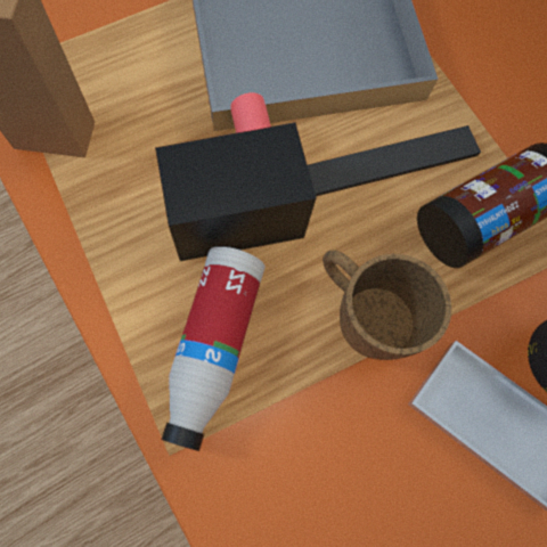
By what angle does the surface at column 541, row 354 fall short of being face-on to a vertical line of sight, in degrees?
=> 89 degrees
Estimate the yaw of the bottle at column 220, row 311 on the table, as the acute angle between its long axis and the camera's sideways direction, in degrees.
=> 75 degrees
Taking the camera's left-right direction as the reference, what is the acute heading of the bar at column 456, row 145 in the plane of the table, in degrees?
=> 16 degrees
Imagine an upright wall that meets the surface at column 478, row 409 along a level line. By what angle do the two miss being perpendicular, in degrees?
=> 0 degrees
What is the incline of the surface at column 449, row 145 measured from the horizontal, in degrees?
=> 0 degrees
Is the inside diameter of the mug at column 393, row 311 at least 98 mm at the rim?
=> no
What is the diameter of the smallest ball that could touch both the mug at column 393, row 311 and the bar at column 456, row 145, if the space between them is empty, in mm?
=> 70 mm
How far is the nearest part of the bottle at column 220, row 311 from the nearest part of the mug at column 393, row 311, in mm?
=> 47 mm
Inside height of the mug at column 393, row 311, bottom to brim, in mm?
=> 59 mm
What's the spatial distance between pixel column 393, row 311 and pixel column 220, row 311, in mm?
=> 150 mm
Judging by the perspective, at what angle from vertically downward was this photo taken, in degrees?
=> 19 degrees
